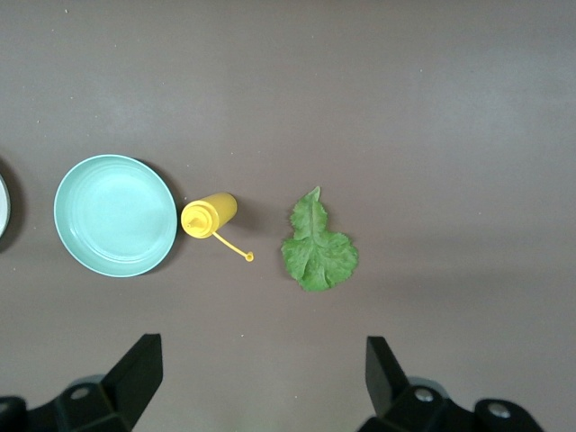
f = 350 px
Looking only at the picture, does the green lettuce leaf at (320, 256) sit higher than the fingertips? Yes.
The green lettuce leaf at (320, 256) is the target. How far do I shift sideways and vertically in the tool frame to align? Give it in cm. Move the gripper 6.4cm right and 5.1cm down.
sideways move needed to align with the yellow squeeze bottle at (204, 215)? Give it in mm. 89mm left, more or less.
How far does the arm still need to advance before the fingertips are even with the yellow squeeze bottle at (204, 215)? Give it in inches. Roughly 10.3in ahead of the tips.
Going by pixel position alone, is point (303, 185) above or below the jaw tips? In the picture, point (303, 185) is above the jaw tips.
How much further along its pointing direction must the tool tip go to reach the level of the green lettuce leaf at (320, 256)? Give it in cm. Close to 39.8cm.
